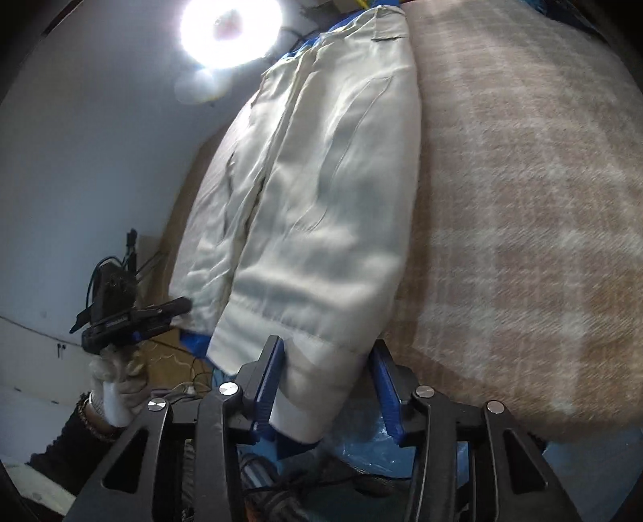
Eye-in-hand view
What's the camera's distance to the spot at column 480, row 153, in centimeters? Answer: About 10.2 cm
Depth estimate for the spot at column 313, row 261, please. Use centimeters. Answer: About 12.9 cm
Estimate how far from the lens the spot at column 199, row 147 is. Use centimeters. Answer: About 225.8 cm
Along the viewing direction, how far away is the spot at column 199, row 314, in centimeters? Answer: About 23.3 cm
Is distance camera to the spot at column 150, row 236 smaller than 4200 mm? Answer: Yes
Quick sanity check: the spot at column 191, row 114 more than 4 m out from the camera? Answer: No
